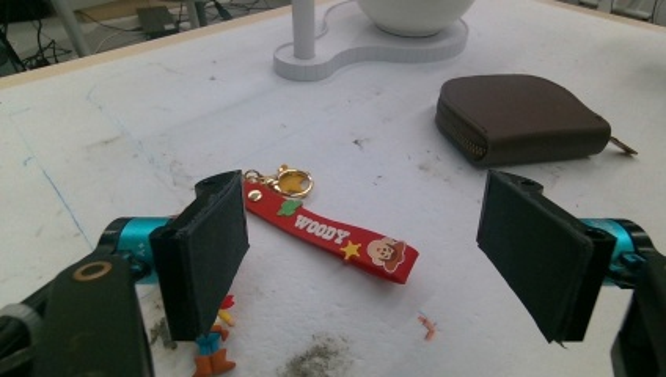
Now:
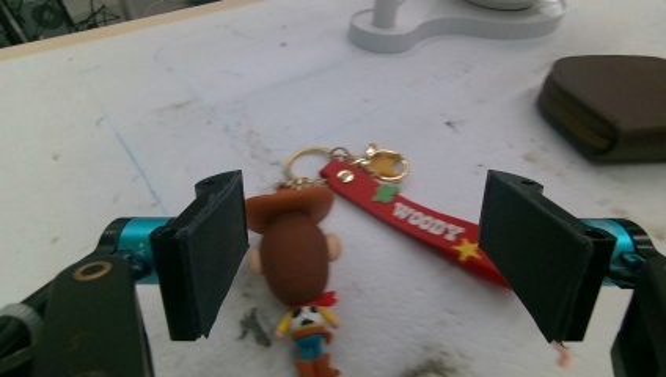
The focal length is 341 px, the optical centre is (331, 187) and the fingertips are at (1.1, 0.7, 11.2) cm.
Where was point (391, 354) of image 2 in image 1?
[284, 344]
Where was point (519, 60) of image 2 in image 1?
[425, 81]
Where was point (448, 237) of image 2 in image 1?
[337, 241]
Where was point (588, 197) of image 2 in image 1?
[469, 197]
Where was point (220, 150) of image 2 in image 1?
[144, 180]
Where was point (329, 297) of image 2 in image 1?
[228, 301]
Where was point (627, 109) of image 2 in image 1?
[497, 120]
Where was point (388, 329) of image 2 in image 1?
[283, 324]
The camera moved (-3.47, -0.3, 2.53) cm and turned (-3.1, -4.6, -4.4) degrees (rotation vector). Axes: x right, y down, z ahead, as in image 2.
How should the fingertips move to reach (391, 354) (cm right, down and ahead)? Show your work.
Match in image 1: (284, 344)
Lens distortion: small
Without the rotation = (284, 344) rotated by (3.1, 4.6, 4.4) degrees = (302, 318)
Shift in x = 302 - 391 = -89 px
Pixels from centre = 302 - 331 = -29 px
Depth = (focal length * move right - pixels from centre * move ahead) / shift = (341 * (-3.47) - (-29) * 2.53) / (-89) = (-1183.27 - (-73.37)) / (-89) = -1109.9 / (-89) = 12.5 cm
Right of the camera = (x - centre x) * depth / focal length = (391 - 331) * 12.5 / 341 = 2.2 cm
Down from the camera = (y - centre y) * depth / focal length = (354 - 187) * 12.5 / 341 = 6.1 cm
Offset = (right, down, depth) - fingertips = (2.2, 6.1, 12.5) - (1.1, 0.7, 11.2) = (1.1, 5.4, 1.3) cm
Is that point where the fingertips would close? no
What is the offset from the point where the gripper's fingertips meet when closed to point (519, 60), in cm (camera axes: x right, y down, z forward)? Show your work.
Match in image 1: (425, 81)
Lens distortion: small
Without the rotation = (425, 81) rotated by (3.1, 4.6, 4.4) degrees = (466, 66)
Shift in x = 466 - 519 = -53 px
Pixels from centre = 466 - 331 = 135 px
Depth = (focal length * move right - pixels from centre * move ahead) / shift = (341 * (-3.47) - 135 * 2.53) / (-53) = (-1183.27 - 341.55) / (-53) = -1524.82 / (-53) = 28.8 cm
Right of the camera ~ 16.1 cm
Down from the camera ~ -10.8 cm
Offset = (right, down, depth) - fingertips = (16.1, -10.8, 28.8) - (1.1, 0.7, 11.2) = (15.0, -11.5, 17.6) cm
Is that point where the fingertips would close? no
